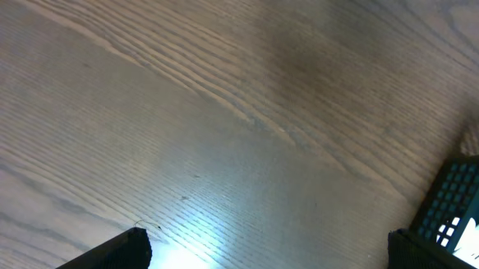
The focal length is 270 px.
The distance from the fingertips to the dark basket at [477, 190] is 10.6 inches.
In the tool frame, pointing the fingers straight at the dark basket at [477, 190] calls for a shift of 8.3 inches right and 3.2 inches down.
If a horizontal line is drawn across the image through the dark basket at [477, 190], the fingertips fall below it.
